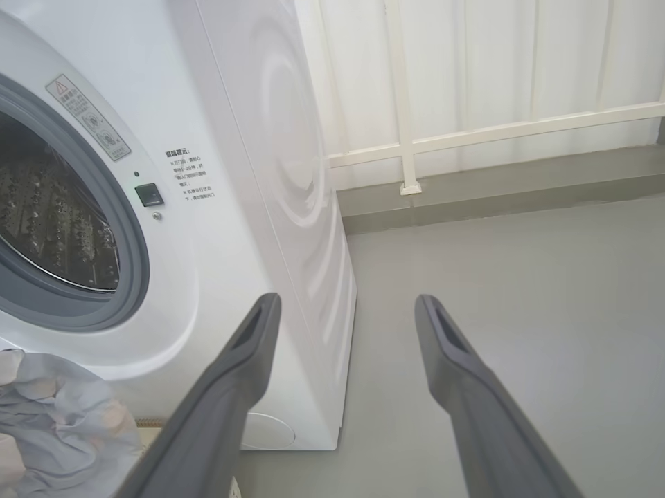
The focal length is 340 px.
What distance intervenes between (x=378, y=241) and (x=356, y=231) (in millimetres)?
111

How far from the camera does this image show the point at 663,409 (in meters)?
0.475

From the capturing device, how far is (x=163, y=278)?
0.398 meters

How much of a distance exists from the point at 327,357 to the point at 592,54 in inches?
45.90

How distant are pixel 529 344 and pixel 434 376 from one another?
675 mm

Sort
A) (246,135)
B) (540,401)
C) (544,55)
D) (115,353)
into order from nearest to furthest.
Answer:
(246,135), (115,353), (540,401), (544,55)

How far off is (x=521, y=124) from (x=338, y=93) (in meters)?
0.599

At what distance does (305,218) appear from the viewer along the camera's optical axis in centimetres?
50.4

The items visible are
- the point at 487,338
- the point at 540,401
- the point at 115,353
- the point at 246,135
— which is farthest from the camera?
the point at 487,338

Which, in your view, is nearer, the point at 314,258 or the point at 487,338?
the point at 314,258

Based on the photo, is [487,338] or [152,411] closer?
[152,411]

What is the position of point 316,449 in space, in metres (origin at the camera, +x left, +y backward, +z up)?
(0.027, -0.524, -0.326)

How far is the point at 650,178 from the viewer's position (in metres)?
0.971

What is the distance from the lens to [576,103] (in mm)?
1063

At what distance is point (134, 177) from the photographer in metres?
0.337

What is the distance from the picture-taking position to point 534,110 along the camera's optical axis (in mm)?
1077

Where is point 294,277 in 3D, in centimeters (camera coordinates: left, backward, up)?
(4.8, -42.6, -3.7)

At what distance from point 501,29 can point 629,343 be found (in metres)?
0.918

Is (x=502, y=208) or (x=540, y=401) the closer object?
(x=540, y=401)

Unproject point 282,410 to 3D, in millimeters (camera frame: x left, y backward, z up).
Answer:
(72, -471, -233)

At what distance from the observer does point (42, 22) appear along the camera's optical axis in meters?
0.261

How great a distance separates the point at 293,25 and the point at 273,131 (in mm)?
252

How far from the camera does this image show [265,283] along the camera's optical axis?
0.358m
